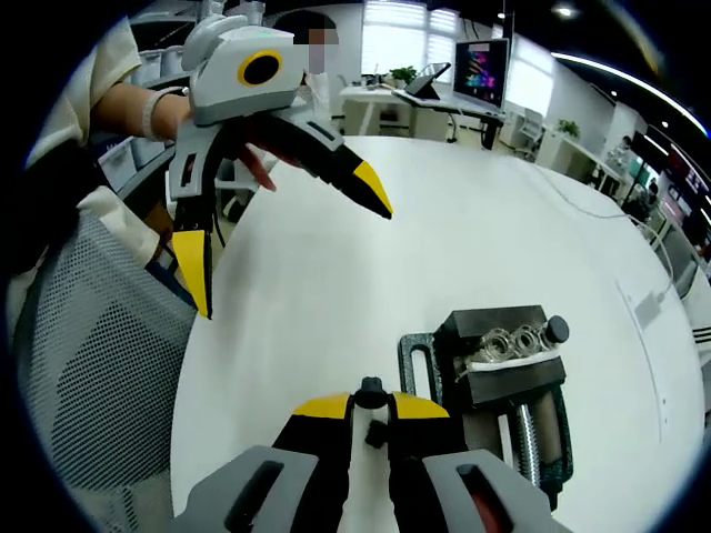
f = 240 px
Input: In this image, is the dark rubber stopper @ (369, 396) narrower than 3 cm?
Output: Yes.
